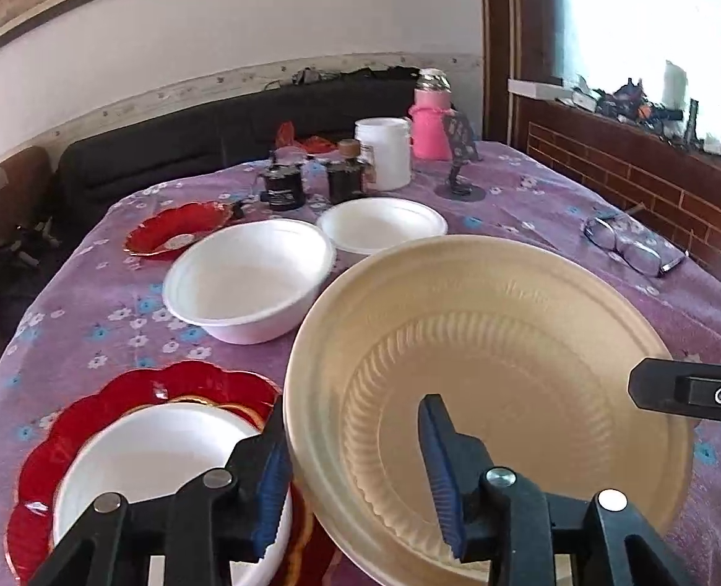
the small dark jars at (x=284, y=188) distance to camera = 21.3 inches
range the white foam bowl at (x=158, y=457) to point (x=660, y=280) = 20.6 inches
point (x=583, y=311) depth from viewpoint = 6.0 inches
distance camera to the tilted cream plastic plate at (x=484, y=370) = 6.3 inches
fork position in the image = Fork not visible
foreground pick, point (x=207, y=103) vs the big red scalloped plate at (x=71, y=432) = The big red scalloped plate at (x=71, y=432)
point (x=185, y=462) depth estimate = 7.3 inches
